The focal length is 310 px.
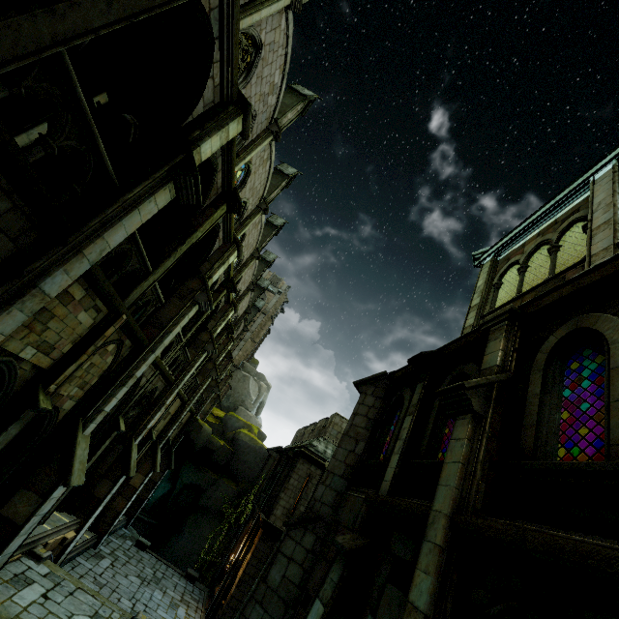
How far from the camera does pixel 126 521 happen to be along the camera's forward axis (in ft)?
72.8

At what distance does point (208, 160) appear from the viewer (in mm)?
8984

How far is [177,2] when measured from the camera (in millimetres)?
5016

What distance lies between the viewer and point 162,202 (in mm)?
6820

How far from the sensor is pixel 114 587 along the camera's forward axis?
1487cm

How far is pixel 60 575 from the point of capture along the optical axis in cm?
945

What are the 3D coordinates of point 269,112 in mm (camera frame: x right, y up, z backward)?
(-2142, 10503, -16516)

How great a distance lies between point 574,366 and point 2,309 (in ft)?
28.2

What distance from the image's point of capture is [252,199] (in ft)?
69.2

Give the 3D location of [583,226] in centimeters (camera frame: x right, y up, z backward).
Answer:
(642, 194, -724)

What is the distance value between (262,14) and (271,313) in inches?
1593

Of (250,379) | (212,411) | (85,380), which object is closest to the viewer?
(85,380)

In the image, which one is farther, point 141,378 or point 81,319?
point 141,378

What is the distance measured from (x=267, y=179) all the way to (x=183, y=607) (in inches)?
1020

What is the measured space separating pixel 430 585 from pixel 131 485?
20659mm

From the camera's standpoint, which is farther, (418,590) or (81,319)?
(81,319)

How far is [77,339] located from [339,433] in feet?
61.4

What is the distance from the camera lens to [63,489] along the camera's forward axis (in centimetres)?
899

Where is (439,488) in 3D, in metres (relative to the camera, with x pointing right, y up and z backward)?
(1.79, -2.47, -4.27)

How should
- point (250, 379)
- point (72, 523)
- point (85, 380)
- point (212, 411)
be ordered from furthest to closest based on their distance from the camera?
point (250, 379)
point (212, 411)
point (72, 523)
point (85, 380)

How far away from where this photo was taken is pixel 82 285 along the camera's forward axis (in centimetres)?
673

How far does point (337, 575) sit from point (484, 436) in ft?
11.7

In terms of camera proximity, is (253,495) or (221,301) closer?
(221,301)
